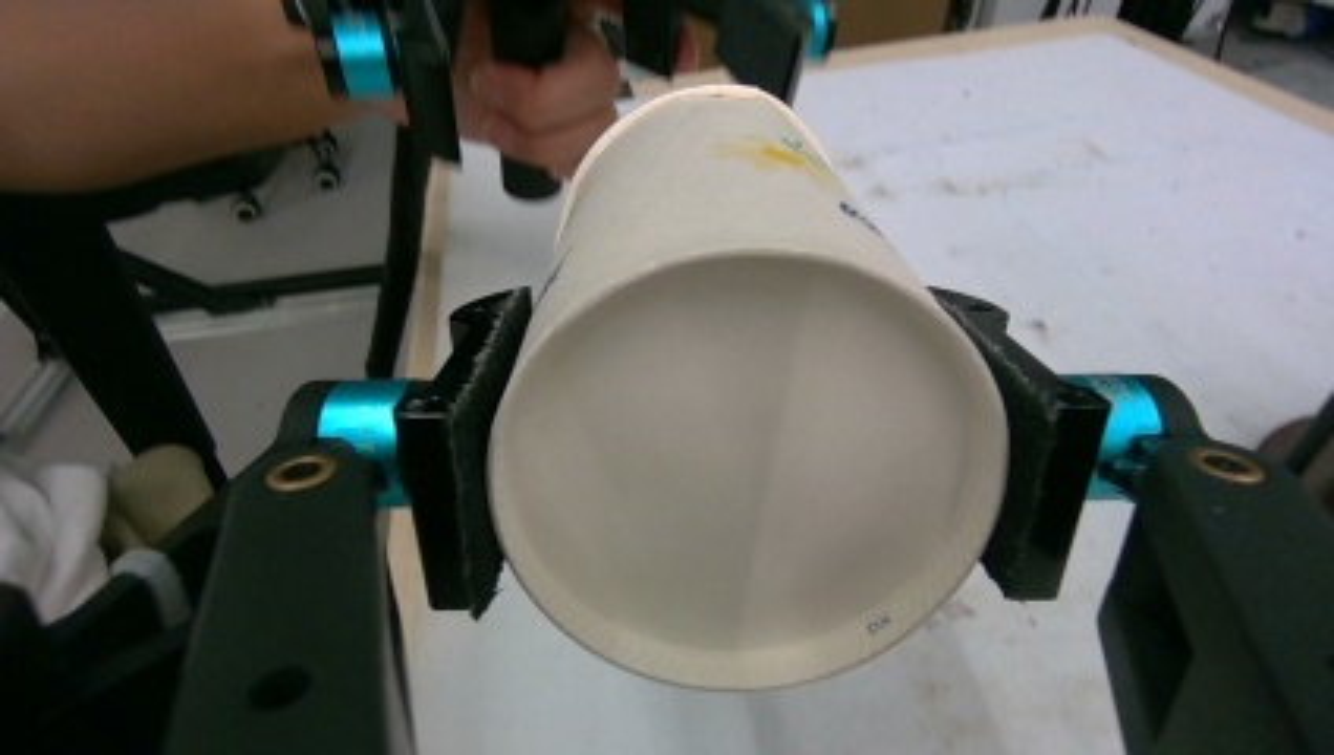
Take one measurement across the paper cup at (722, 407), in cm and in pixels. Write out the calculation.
Real size ≈ 5.5 cm
Edge pixels: (513, 568), (906, 268)
Size in pixels = √((906 - 513)² + (568 - 268)²) = 494 px
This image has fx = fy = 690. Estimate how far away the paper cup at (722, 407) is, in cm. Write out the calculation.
Depth = focal length × real size / size in pixels = 690 × 5.5 / 494 = 7.7 cm
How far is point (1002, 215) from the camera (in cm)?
35.3
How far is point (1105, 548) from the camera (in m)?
0.21
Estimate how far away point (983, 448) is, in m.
0.08
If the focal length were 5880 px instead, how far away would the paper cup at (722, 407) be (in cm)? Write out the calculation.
Depth = focal length × real size / size in pixels = 5880 × 5.5 / 494 = 65.5 cm
